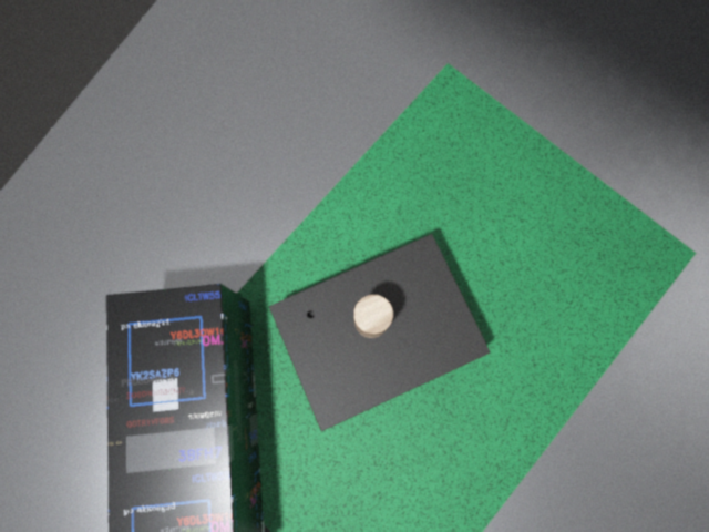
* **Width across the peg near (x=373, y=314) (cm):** 2.3 cm
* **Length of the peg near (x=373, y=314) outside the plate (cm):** 4.5 cm
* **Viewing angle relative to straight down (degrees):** 11°
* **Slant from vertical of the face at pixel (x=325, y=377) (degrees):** 90°
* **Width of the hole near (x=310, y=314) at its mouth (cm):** 0.6 cm
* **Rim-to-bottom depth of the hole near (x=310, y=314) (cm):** 1.0 cm
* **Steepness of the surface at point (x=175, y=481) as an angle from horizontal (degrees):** 0°
